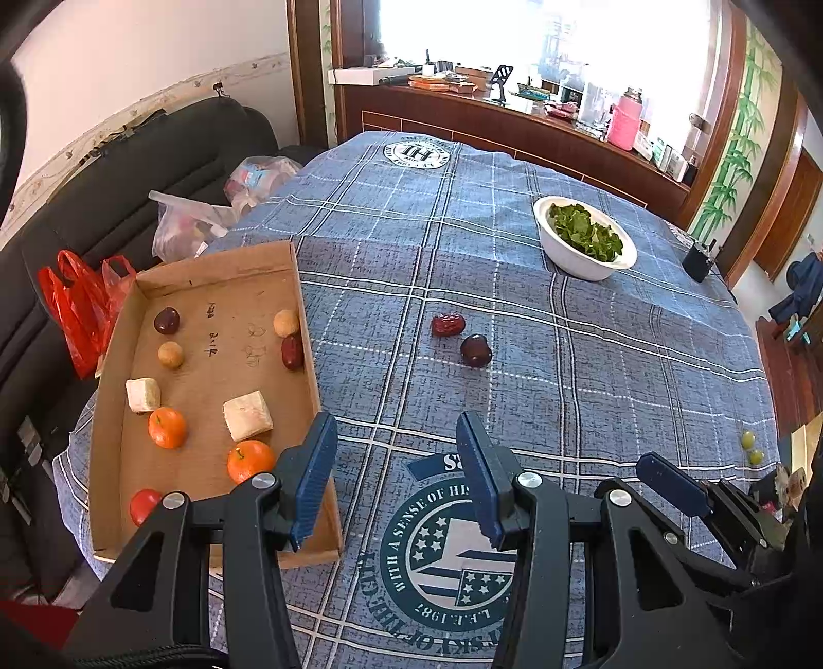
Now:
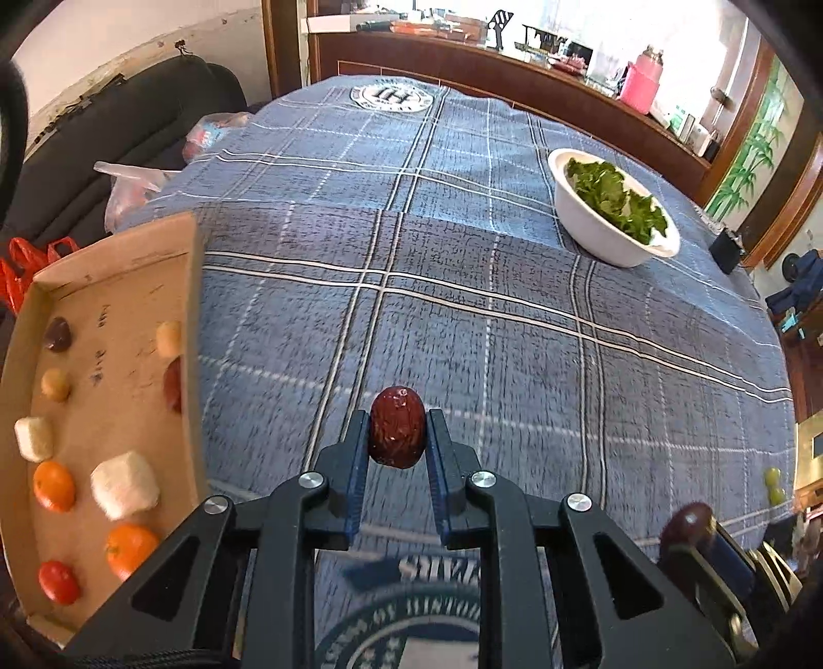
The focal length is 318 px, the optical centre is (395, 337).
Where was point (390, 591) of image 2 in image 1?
[439, 479]
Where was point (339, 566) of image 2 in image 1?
[404, 461]
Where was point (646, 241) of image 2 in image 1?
[605, 259]
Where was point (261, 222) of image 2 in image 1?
[336, 252]
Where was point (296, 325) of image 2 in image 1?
[371, 318]
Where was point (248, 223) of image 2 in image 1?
[326, 252]
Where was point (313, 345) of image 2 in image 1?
[383, 329]
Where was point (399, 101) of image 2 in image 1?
[423, 158]
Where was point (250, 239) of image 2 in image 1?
[329, 263]
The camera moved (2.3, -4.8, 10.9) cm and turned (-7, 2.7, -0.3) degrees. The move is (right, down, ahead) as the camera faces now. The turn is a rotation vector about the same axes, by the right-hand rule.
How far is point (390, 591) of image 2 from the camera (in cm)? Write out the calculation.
Same point in image 1: (439, 479)
Lens distortion: too large to triangulate
Depth by eye ~ 11.9 cm
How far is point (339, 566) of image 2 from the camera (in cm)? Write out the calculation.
Same point in image 1: (404, 461)
Lens distortion: too large to triangulate
Depth by eye ~ 12.4 cm
